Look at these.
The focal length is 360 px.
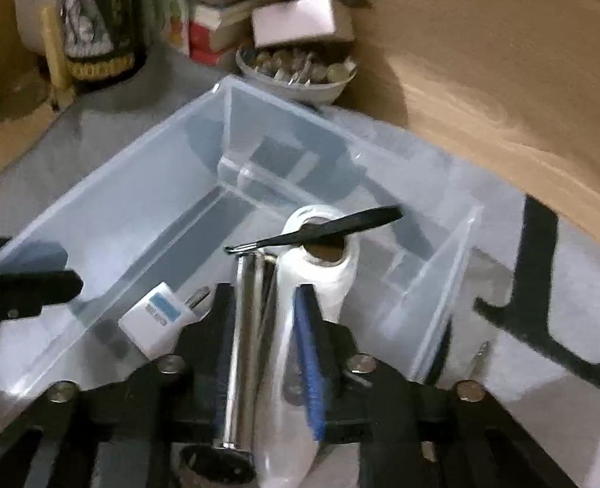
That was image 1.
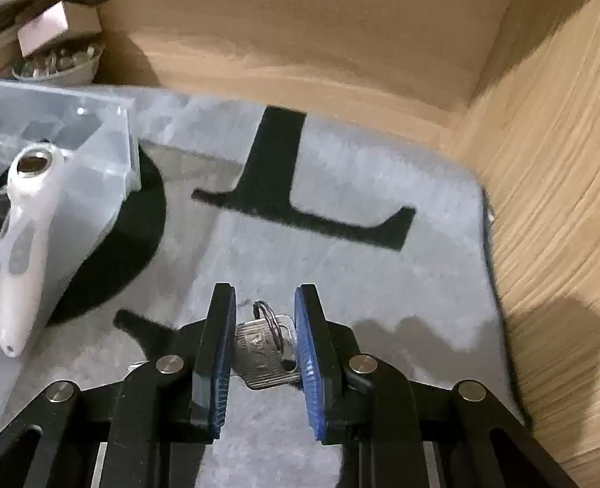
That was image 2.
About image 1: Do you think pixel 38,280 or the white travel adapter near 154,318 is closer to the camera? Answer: pixel 38,280
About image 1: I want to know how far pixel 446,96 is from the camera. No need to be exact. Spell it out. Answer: three hundred five millimetres
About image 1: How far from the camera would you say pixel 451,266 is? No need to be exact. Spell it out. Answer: one hundred fifty-nine millimetres
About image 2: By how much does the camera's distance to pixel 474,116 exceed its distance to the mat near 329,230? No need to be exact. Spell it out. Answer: sixty-eight millimetres
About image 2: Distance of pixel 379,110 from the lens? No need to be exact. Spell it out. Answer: three hundred seventy-six millimetres
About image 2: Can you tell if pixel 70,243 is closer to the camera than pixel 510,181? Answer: yes
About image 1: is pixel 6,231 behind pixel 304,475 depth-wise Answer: yes
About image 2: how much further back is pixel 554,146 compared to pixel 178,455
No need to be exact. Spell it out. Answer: fifty-six millimetres
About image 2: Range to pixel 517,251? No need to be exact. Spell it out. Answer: two hundred thirty-eight millimetres
